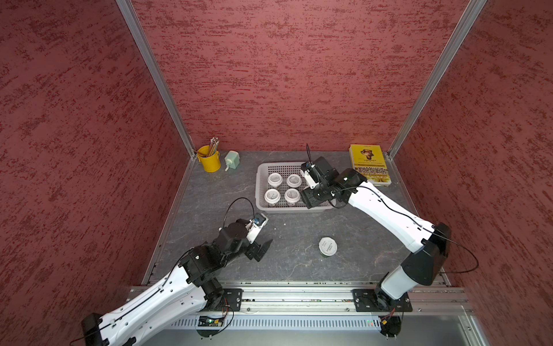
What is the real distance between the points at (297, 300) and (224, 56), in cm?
99.1
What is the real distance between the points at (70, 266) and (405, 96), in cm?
136.9
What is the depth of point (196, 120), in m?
1.10
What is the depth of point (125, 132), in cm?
74.0
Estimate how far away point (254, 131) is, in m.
1.16
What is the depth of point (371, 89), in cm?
96.6
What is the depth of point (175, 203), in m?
1.06
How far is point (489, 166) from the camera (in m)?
0.68
